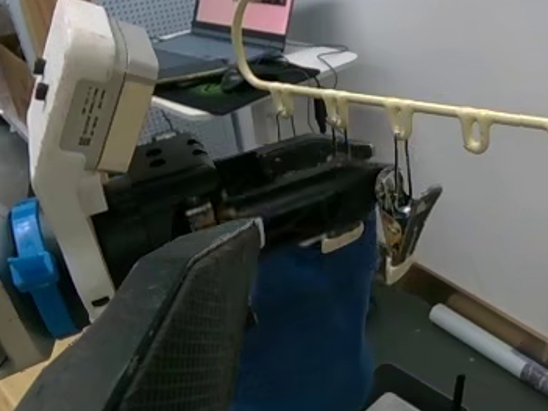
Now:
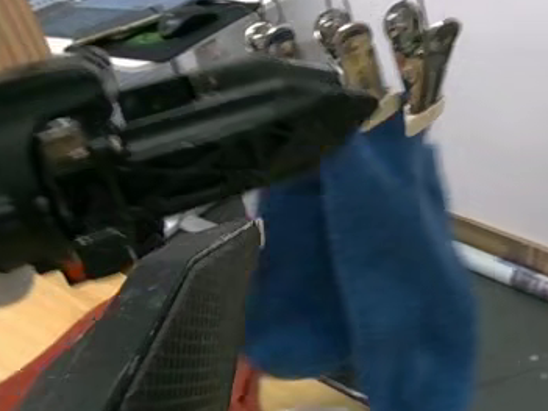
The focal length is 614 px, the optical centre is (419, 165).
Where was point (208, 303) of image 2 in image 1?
on the gripper
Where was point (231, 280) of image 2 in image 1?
on the gripper
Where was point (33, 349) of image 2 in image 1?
hidden
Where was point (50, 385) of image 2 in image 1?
on the gripper
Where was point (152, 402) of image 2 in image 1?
on the gripper
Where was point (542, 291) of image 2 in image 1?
out of view
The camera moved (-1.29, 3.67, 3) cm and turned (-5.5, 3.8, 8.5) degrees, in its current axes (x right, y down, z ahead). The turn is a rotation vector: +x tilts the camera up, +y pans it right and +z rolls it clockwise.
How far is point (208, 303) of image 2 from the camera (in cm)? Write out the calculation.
Match in image 1: it moves with the camera, so can't triangulate
Depth ≈ 8.0 cm
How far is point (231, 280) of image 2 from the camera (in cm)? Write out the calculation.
Match in image 1: it moves with the camera, so can't triangulate
Depth ≈ 8.9 cm
